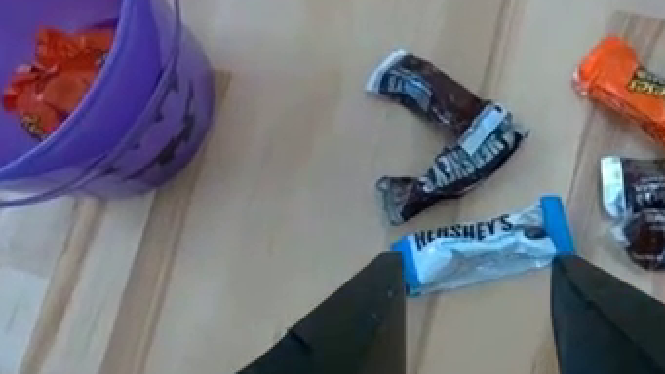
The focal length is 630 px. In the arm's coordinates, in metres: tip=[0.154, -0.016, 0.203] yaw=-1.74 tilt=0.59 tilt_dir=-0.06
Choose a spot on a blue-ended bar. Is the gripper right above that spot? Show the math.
Blue-ended bar: at (478, 248)
Going straight down, the gripper lands at: (477, 310)
Gap right in the image ≈ 0.001 m
Gap up in the image ≈ 0.029 m
Image right, in the arm's axes = (cos(yaw), sin(yaw)) = (cos(-1.74), sin(-1.74)) = (-0.168, -0.986)
Image up, in the arm's axes = (-sin(yaw), cos(yaw)) = (0.986, -0.168)
Move = gap right × image right + gap up × image up = 0.001 × (-0.168, -0.986) + 0.029 × (0.986, -0.168) = (0.028, -0.006) m
Target = tip + move = (0.154, -0.016) + (0.028, -0.006) = (0.182, -0.022) m
Distance to move = √(0.028² + (-0.006)²) = 0.029 m
Lined up (within 0.02 m)? 0.029 ≥ 0.02, so no
